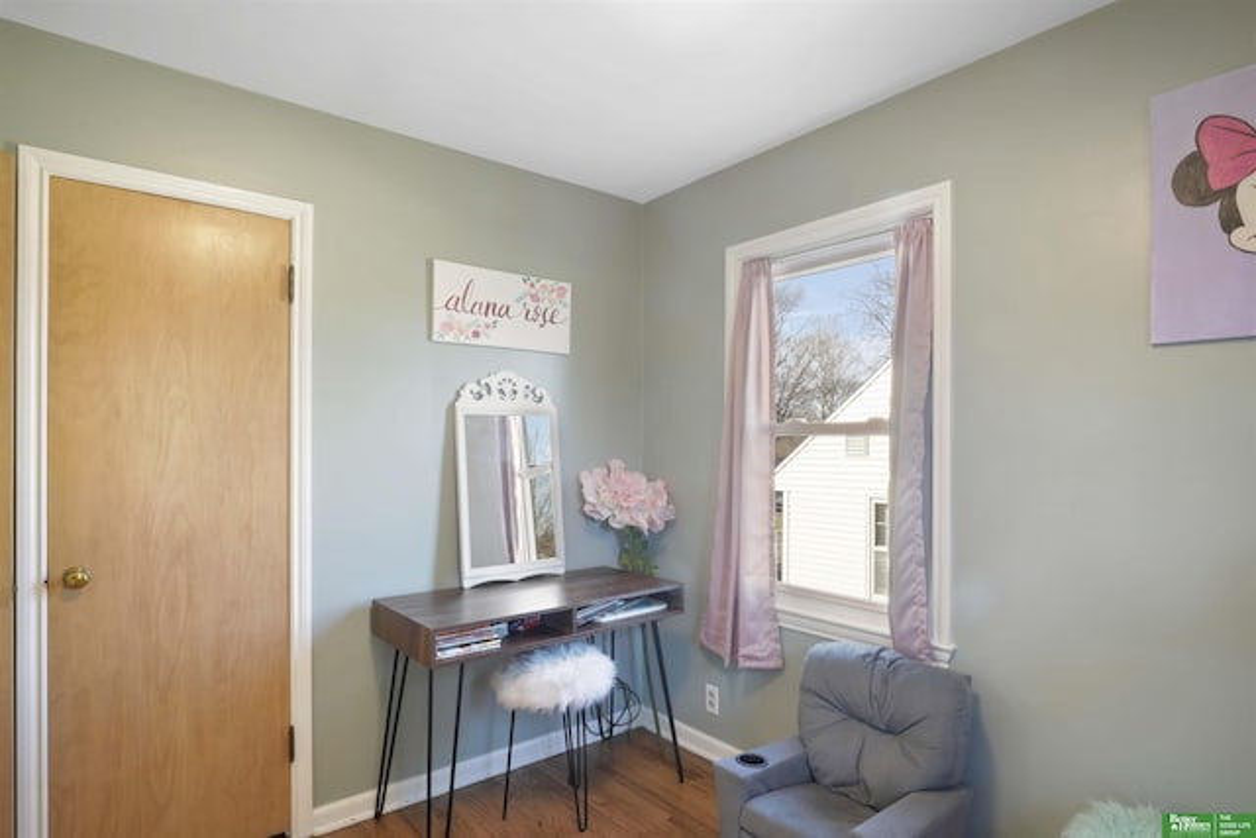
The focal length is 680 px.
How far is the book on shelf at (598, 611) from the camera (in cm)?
260.9
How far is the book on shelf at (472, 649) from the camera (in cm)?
226.6
